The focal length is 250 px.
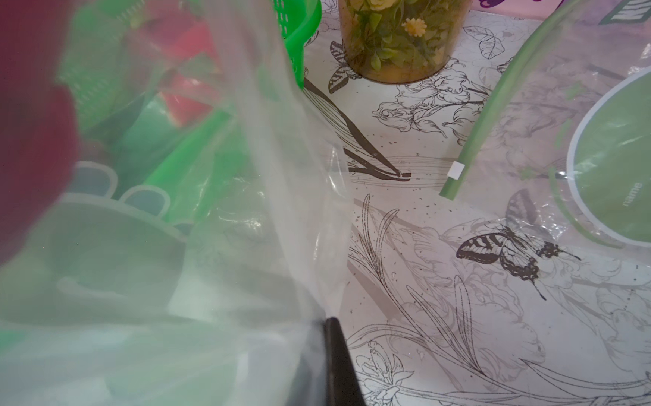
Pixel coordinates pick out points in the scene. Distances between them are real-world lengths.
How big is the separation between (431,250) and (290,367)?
14.4cm

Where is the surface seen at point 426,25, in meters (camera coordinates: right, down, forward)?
(0.100, -0.166, 0.243)

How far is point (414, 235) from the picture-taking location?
23.0cm

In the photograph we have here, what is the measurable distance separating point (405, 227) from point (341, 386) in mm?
183

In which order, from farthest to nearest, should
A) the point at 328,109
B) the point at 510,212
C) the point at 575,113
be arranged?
1. the point at 328,109
2. the point at 510,212
3. the point at 575,113

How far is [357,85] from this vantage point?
0.312m

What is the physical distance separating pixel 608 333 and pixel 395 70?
0.282 metres

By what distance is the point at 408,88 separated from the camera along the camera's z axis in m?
0.300

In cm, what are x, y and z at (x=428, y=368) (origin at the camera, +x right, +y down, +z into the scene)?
(7.6, 11.3, 19.1)

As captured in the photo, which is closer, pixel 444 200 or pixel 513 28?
pixel 444 200

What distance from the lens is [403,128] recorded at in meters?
0.278

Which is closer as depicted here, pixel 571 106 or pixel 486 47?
pixel 571 106

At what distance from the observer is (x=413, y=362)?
0.193 m

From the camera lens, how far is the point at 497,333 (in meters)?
0.194

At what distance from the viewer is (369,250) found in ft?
0.753

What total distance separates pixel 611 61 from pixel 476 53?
0.162 meters

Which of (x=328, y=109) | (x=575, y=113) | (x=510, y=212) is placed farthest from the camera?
(x=328, y=109)

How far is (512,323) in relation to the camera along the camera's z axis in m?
0.195

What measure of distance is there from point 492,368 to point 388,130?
21.4 cm

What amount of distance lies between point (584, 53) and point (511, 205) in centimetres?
11.8

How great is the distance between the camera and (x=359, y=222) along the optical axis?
0.241m

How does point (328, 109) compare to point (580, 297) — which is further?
point (328, 109)

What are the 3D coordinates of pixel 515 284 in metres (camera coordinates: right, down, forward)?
(0.152, 0.061, 0.205)
